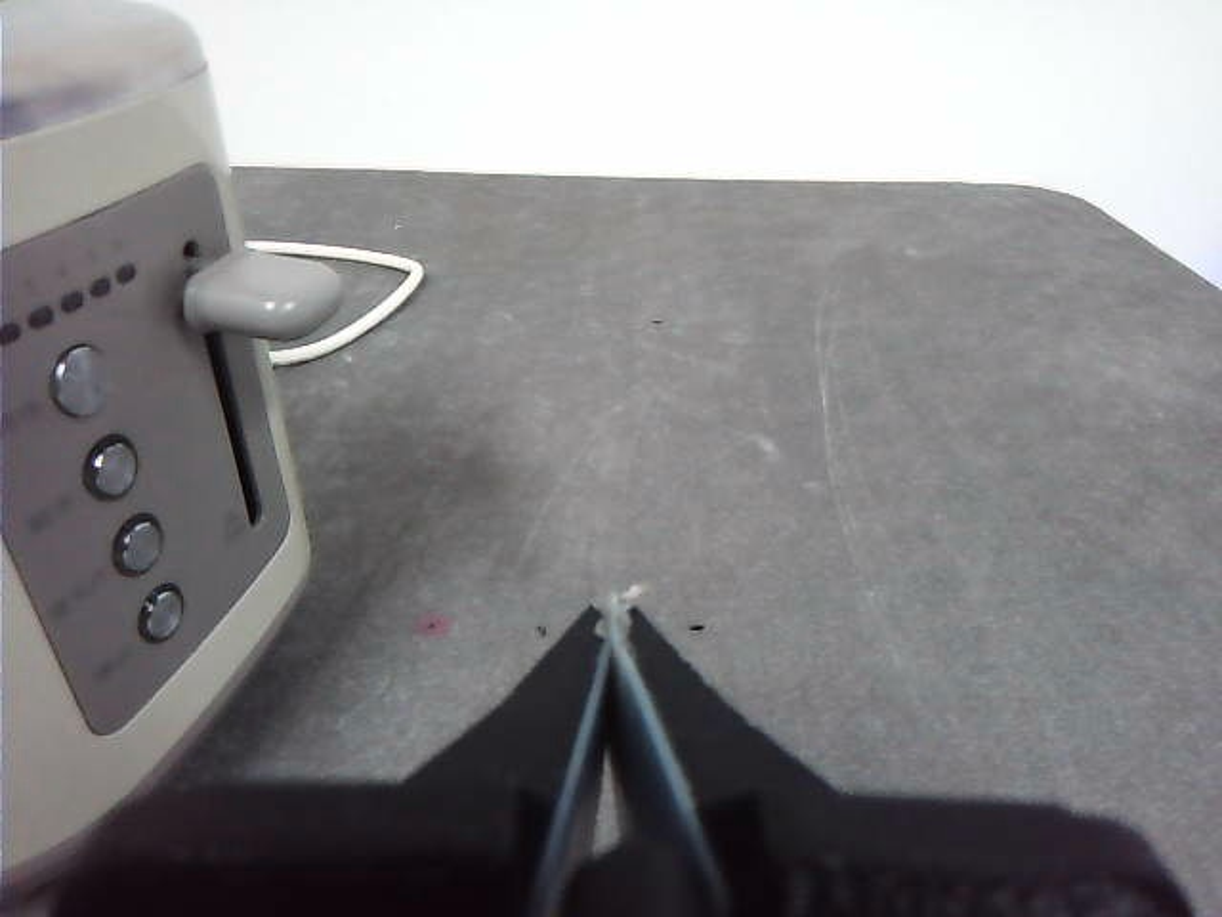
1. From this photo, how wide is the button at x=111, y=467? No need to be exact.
1 cm.
